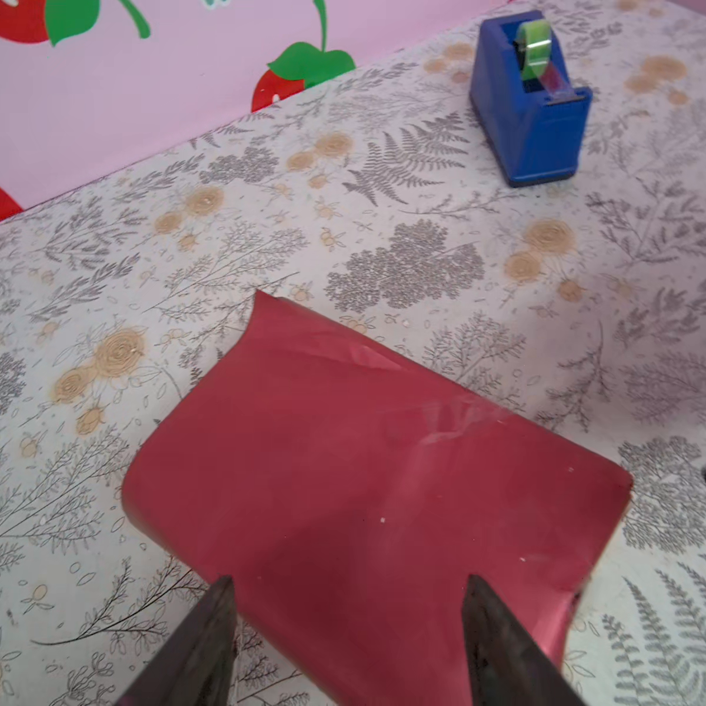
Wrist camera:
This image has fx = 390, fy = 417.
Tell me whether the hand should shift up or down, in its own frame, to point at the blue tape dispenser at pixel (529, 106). up
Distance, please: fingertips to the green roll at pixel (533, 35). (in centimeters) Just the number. 43.7
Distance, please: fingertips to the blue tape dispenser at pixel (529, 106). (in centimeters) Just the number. 37.4
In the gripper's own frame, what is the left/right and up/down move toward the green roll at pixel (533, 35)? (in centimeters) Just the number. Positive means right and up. 16.4, 17.7
